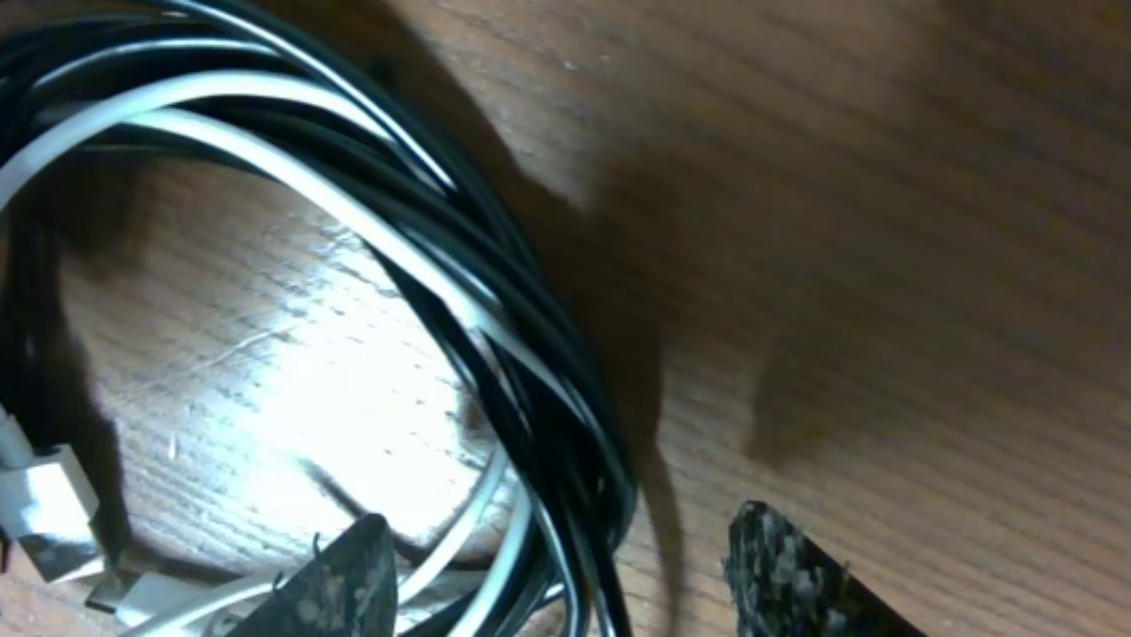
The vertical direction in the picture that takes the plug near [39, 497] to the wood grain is up.
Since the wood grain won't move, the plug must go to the right in the image to meet it.
